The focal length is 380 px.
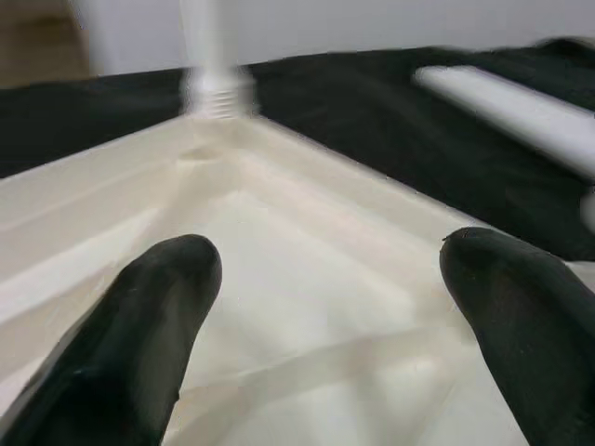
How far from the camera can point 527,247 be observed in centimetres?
8.0

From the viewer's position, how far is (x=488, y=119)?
436 mm

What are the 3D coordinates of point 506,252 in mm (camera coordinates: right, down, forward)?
(44, 7, 79)

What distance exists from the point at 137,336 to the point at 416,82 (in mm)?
540

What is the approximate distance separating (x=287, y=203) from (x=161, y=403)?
0.813 feet

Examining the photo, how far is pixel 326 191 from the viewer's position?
314 millimetres

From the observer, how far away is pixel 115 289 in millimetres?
69

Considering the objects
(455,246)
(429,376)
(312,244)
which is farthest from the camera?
(312,244)

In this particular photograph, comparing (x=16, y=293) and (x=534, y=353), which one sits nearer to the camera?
(x=534, y=353)

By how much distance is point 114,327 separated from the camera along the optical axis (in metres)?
0.060

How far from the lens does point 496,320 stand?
79mm

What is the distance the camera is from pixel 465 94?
0.458m

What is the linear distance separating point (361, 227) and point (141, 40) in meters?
0.325

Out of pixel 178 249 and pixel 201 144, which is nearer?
pixel 178 249

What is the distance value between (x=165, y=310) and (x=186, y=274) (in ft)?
0.044

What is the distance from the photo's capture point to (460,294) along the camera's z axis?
0.305 ft

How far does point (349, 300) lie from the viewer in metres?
0.240

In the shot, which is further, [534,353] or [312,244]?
[312,244]

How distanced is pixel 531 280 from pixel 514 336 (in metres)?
0.012

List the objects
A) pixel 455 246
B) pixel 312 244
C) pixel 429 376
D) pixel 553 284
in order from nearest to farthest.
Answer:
pixel 553 284
pixel 455 246
pixel 429 376
pixel 312 244

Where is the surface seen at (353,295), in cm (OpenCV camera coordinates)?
(3.6, 4.7, 24.3)

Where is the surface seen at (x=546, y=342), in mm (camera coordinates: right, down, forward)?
(43, 21, 66)

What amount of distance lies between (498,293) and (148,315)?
0.068 metres
